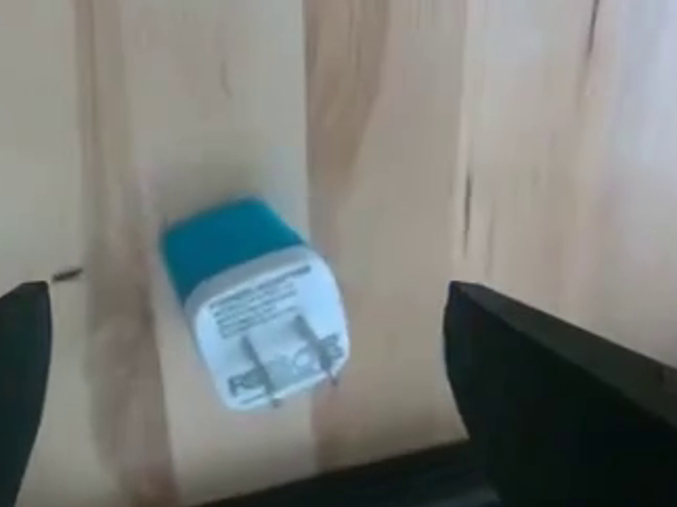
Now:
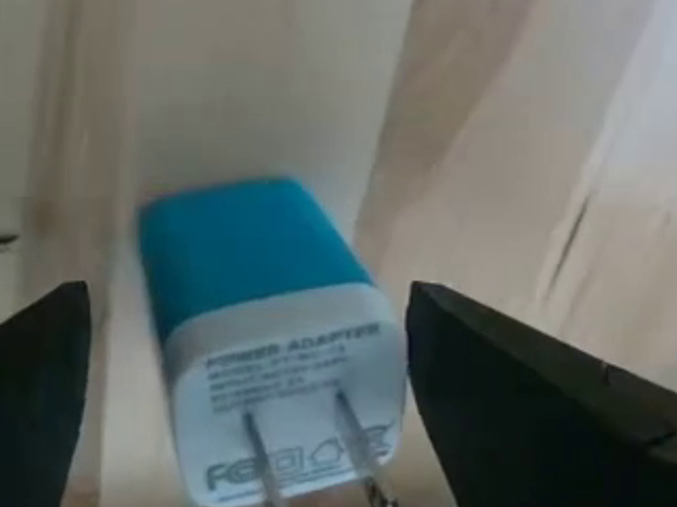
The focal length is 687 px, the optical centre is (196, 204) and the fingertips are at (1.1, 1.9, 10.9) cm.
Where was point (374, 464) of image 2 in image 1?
[335, 364]
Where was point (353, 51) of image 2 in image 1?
[275, 109]
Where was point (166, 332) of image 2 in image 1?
[184, 301]
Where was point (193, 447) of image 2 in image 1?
[215, 365]
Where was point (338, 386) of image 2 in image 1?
[296, 311]
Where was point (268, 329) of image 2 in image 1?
[243, 280]
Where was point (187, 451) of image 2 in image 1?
[212, 369]
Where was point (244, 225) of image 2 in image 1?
[226, 229]
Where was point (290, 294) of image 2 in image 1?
[254, 258]
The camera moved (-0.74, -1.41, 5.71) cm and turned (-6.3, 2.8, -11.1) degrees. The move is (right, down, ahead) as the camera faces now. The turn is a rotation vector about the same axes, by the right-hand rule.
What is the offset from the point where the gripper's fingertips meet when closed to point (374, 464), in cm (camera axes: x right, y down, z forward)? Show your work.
In image 1: (335, 364)
Lens distortion: small
Corrected for the turn = (335, 364) rotated by (6.3, -2.8, 11.1) degrees = (273, 305)
Disparity in y = 305 − 464 = -159 px
Pixels from centre = 305 − 204 = 101 px
Depth = (focal length × move down − pixels from centre × move ahead) ÷ disparity = (687 × (-1.41) − 101 × 5.71) ÷ (-159) = (-968.67 − 576.71) ÷ (-159) = -1545.38 ÷ (-159) = 9.7 cm
Right of the camera = (x − centre x) × depth ÷ focal length = (374 − 196) × 9.7 ÷ 687 = 2.5 cm
Down from the camera = (y − centre y) × depth ÷ focal length = (464 − 204) × 9.7 ÷ 687 = 3.7 cm
From the fingertips = (right, down, depth) − fingertips = (2.5, 3.7, 9.7) − (1.1, 1.9, 10.9) = (1.4, 1.8, -1.2) cm
Would the fingertips close on that exact spot? maybe
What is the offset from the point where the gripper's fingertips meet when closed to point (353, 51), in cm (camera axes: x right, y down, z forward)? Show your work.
In image 1: (275, 109)
Lens distortion: small
Corrected for the turn = (275, 109) rotated by (6.3, -2.8, 11.1) degrees = (267, 46)
Disparity in x = 267 − 353 = -86 px
Pixels from centre = 267 − 196 = 71 px
Depth = (focal length × move right − pixels from centre × move ahead) ÷ disparity = (687 × (-0.74) − 71 × 5.71) ÷ (-86) = (-508.38 − 405.41) ÷ (-86) = -913.79 ÷ (-86) = 10.6 cm
Right of the camera = (x − centre x) × depth ÷ focal length = (353 − 196) × 10.6 ÷ 687 = 2.4 cm
Down from the camera = (y − centre y) × depth ÷ focal length = (51 − 204) × 10.6 ÷ 687 = -2.4 cm
From the fingertips = (right, down, depth) − fingertips = (2.4, -2.4, 10.6) − (1.1, 1.9, 10.9) = (1.3, -4.3, -0.3) cm
Would the fingertips close on that exact spot? no
